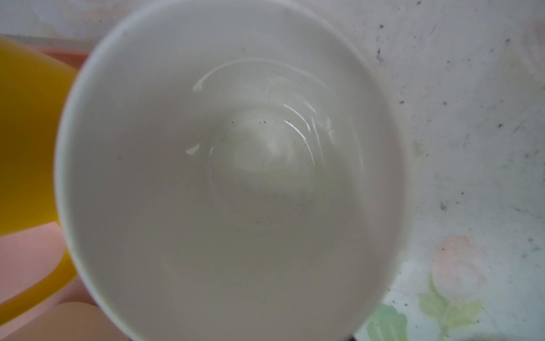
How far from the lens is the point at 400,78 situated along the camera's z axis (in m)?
0.13

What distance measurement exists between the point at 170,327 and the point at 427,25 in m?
0.19

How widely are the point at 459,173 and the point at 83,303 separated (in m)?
0.28

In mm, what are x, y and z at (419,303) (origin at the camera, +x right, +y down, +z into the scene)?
(100, 85, 137)

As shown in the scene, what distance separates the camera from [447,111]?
12.8cm

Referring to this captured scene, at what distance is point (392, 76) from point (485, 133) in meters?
0.06

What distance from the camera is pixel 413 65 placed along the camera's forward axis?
0.13 meters

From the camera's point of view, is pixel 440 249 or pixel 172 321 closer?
pixel 172 321

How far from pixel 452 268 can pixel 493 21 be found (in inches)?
5.55

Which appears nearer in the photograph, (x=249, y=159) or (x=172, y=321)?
(x=172, y=321)

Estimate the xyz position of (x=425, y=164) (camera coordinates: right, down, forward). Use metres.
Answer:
(0.097, -0.003, 0.131)

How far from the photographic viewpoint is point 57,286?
0.344 feet

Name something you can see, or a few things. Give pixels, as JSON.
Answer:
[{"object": "lavender cup", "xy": [233, 176]}]

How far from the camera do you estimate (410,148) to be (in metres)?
0.13

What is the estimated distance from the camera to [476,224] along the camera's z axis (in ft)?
0.43

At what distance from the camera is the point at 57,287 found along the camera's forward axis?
0.10m

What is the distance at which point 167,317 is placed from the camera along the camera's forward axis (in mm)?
60
